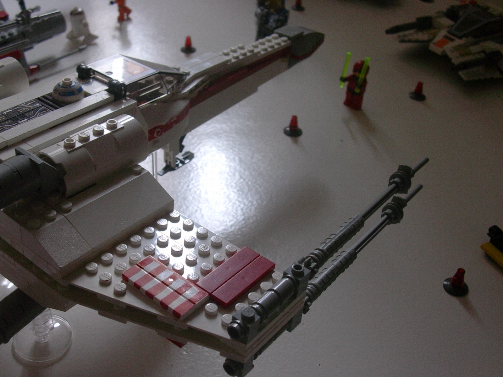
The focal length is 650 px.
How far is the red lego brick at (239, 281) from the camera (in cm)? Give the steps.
Endpoints: (217, 302), (269, 259)
True span ≈ 2.7 cm
Apparent span = √((269 − 217)² + (302 − 259)²) = 67 px
Distance from the camera = focal length × true span ÷ apparent span = 650 × 2.7 ÷ 67 = 26.2 cm
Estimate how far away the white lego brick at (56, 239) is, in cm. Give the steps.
Endpoints: (22, 224), (68, 270)
True span ≈ 2.6 cm
Apparent span = √((68 − 22)² + (270 − 224)²) = 65 px
Distance from the camera = focal length × true span ÷ apparent span = 650 × 2.6 ÷ 65 = 26.0 cm
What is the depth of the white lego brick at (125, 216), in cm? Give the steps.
Endpoints: (77, 231), (157, 181)
True span ≈ 4.0 cm
Apparent span = √((157 − 77)² + (231 − 181)²) = 94 px
Distance from the camera = focal length × true span ÷ apparent span = 650 × 4.0 ÷ 94 = 27.7 cm
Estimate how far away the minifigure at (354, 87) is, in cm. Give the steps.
Endpoints: (367, 57), (359, 109)
True span ≈ 4.8 cm
Apparent span = √((367 − 359)² + (109 − 57)²) = 53 px
Distance from the camera = focal length × true span ÷ apparent span = 650 × 4.8 ÷ 53 = 58.9 cm
